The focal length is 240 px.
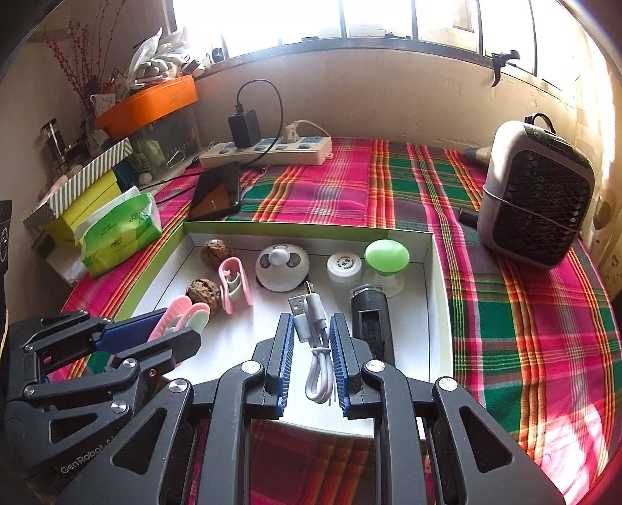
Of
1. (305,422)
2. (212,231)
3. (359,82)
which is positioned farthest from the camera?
(359,82)

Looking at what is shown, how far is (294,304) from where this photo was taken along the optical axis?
0.127 metres

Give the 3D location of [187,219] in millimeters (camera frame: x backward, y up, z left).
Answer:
(-277, 53, 156)

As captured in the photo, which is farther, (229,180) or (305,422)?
(229,180)

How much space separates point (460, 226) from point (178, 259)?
29.8 centimetres

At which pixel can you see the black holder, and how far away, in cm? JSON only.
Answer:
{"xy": [370, 325], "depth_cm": 13.9}

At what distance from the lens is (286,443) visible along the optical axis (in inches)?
4.44

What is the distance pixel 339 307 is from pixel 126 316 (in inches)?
7.02

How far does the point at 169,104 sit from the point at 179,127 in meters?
0.088

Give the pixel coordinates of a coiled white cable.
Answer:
(317,349)

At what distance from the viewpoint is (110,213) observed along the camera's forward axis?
23.8cm

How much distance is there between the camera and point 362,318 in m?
0.143

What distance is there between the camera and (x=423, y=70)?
30.4 centimetres

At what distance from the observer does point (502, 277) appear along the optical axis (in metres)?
0.168

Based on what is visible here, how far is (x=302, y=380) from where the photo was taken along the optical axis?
14.0cm

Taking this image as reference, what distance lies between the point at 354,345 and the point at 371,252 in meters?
0.089

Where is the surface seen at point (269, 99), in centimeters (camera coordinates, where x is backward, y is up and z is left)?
(-43.6, 35.6, 8.7)

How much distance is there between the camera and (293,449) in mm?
109

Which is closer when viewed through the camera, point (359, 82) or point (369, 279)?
point (369, 279)
